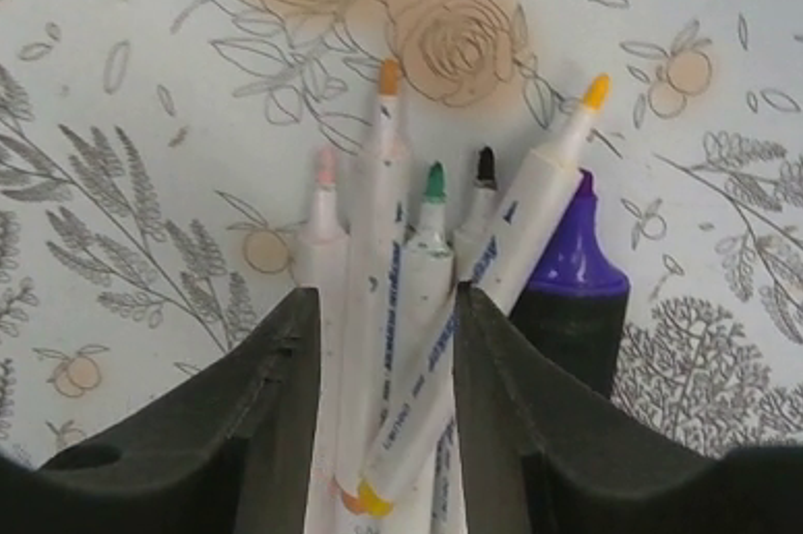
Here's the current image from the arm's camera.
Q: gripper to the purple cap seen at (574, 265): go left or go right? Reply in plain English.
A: Looks like right.
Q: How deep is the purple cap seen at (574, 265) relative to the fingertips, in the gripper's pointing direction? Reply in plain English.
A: I'd say 2.3cm.
